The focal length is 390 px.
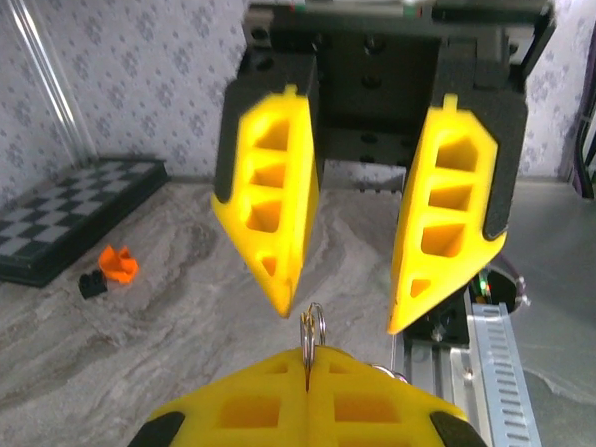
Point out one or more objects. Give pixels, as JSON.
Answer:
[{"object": "thin silver keyring", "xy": [312, 327]}]

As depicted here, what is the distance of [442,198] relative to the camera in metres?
0.11

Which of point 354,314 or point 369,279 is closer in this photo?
point 354,314

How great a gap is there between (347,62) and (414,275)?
0.07 metres

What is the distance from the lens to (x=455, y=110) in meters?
0.11

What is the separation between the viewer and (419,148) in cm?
11.0

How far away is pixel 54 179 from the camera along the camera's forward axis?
86.5 centimetres

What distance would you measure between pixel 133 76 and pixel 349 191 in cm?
49.7

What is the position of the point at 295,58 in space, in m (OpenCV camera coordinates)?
(-0.001, -0.052, 0.124)

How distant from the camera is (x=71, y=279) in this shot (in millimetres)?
587

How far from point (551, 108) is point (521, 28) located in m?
0.65

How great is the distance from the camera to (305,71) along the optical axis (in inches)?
4.75

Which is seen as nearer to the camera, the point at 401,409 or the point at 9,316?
the point at 401,409

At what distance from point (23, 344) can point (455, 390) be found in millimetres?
513

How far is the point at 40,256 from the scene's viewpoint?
0.58 m

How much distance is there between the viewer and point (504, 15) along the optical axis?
116 millimetres

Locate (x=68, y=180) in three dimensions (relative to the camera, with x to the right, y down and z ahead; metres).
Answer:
(-0.463, -0.087, 0.789)

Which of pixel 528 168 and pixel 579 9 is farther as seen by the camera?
pixel 528 168
